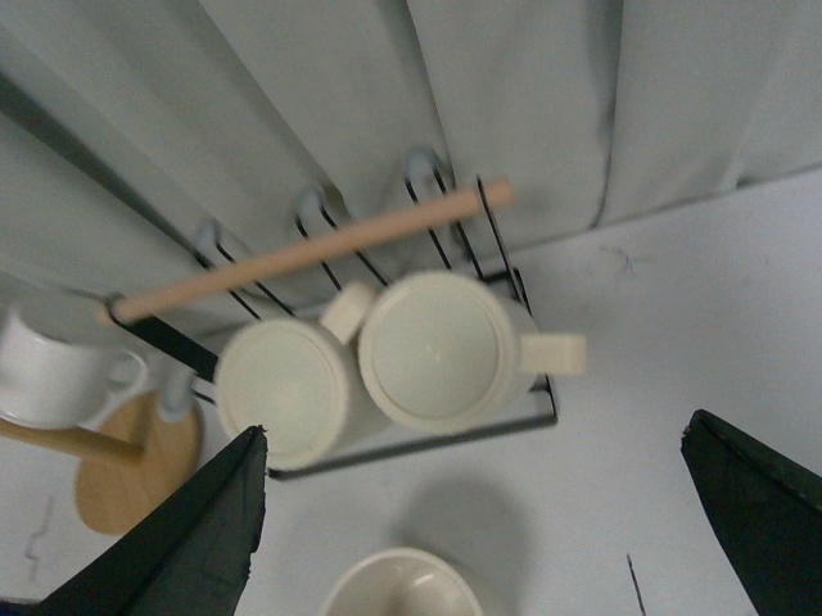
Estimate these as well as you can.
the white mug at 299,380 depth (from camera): 240 millimetres
